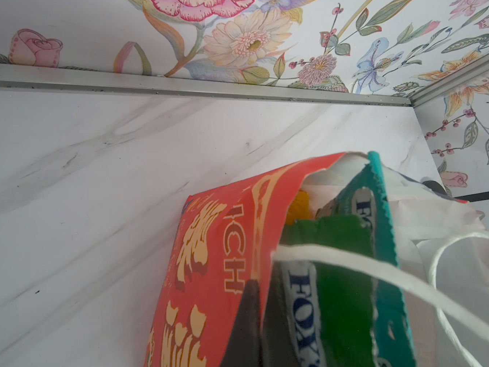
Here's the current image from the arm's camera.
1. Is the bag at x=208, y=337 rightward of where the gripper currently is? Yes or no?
No.
